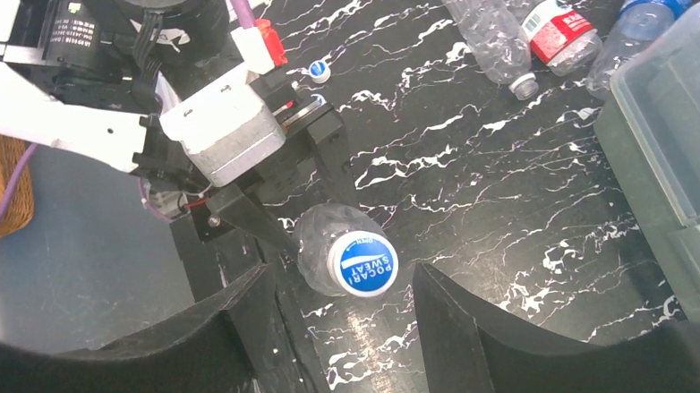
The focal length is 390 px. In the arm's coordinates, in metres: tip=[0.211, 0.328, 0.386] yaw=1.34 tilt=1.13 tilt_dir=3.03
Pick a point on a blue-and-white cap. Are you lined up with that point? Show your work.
Blue-and-white cap: at (362, 263)
Where the gripper would land if lowered vertically: (356, 274)
Offset right in the image: about 0.003 m
Offset up in the image: about 0.005 m
Image right, in the arm's axes = (cos(yaw), sin(yaw)) = (cos(1.34), sin(1.34)) = (0.229, 0.973)
Image up, in the arm's axes = (-sin(yaw), cos(yaw)) = (-0.973, 0.229)
Move = offset right * image right + offset up * image up = 0.003 * (0.229, 0.973) + 0.005 * (-0.973, 0.229) = (-0.004, 0.004) m
New position = tip + move = (0.211, 0.328) + (-0.004, 0.004) = (0.207, 0.332) m
Length of the move = sqrt((-0.004)^2 + 0.004^2) = 0.006 m
Lined up (within 0.02 m)? 0.006 < 0.02, so yes
